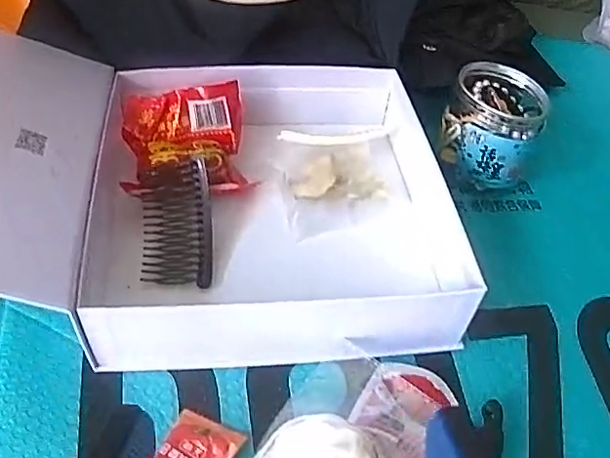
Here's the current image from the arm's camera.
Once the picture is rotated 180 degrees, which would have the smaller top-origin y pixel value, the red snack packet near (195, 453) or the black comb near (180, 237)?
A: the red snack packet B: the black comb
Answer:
A
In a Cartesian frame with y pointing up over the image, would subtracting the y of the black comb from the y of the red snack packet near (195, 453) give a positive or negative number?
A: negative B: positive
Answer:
A
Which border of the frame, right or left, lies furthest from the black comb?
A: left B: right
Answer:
B
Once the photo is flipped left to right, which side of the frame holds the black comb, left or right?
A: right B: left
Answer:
A
